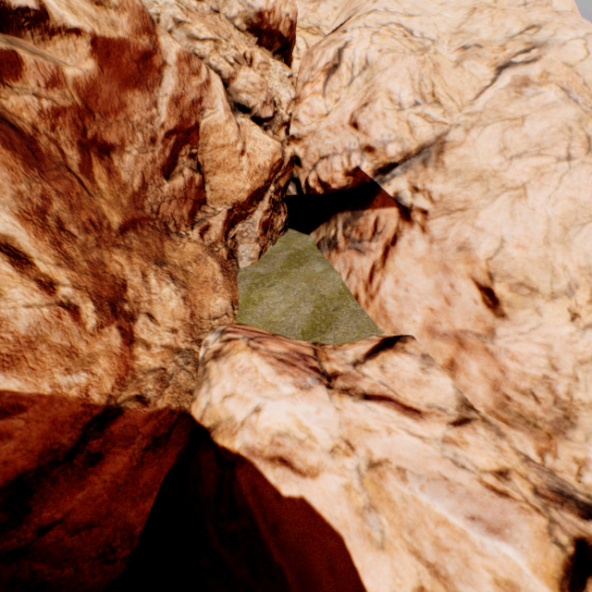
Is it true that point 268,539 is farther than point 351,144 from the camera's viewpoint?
No

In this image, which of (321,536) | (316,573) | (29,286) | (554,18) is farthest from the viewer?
(554,18)

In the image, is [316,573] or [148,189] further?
[148,189]

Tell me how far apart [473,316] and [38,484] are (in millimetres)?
9806

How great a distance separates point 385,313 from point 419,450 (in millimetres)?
4760

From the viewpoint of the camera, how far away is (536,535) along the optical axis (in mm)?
6000

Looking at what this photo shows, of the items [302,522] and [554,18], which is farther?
[554,18]

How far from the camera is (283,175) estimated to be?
13.5 meters

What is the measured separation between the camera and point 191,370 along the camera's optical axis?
27.1 feet

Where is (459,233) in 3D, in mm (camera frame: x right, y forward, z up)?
(4886, 8859, 1869)

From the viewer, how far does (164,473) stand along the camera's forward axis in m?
6.00

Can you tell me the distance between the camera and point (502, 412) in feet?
25.3

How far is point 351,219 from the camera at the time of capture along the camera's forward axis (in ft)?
43.5

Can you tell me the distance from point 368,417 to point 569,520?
4.33 meters

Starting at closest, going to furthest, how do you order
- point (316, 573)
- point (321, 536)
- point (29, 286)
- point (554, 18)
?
1. point (29, 286)
2. point (316, 573)
3. point (321, 536)
4. point (554, 18)

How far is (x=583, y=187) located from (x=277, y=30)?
12918 mm

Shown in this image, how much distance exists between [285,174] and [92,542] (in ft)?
43.8

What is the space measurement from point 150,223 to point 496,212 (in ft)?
32.3

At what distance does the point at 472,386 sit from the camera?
8344 millimetres

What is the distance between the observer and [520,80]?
30.9 feet

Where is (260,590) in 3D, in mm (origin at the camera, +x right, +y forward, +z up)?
(-637, 5293, -5268)

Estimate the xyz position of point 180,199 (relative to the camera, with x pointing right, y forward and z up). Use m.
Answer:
(-3.81, 9.80, 3.20)

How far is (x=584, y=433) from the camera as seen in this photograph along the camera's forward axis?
657cm
